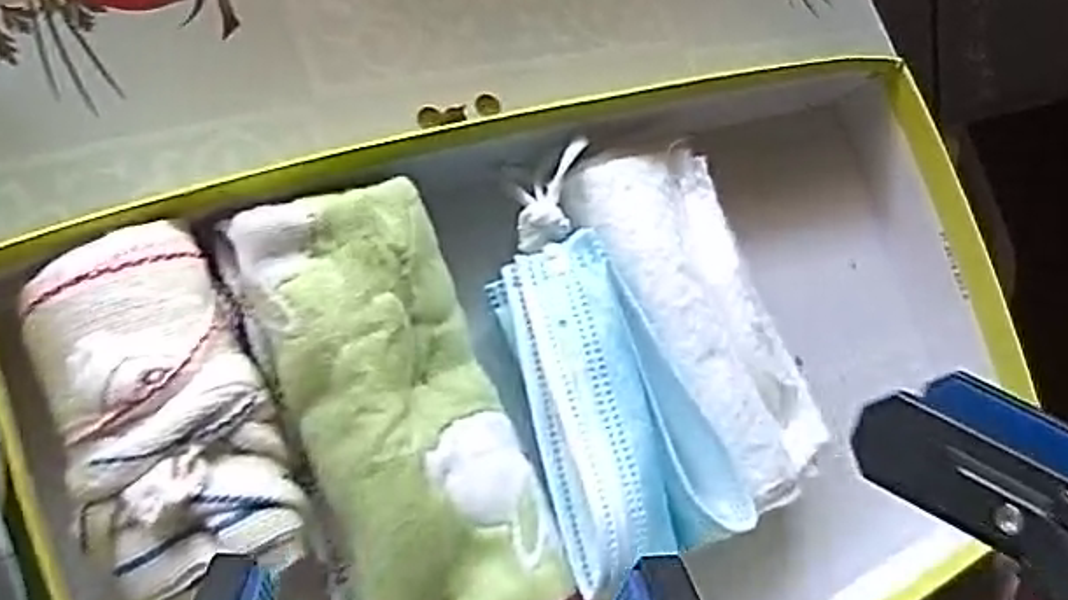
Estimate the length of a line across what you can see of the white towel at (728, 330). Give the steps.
Actual span ≈ 9.7 cm
Edges: (615, 155), (812, 458)
Span in the image = √((812 − 615)² + (458 − 155)²) = 361 px
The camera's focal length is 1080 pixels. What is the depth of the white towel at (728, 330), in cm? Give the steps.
Depth = focal length × actual span / span in the image = 1080 × 9.7 / 361 = 29.0 cm
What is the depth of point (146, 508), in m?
0.20
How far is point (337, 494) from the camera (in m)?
0.22
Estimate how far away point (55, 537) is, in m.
0.22
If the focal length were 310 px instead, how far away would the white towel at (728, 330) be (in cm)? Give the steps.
Depth = focal length × actual span / span in the image = 310 × 9.7 / 361 = 8.3 cm
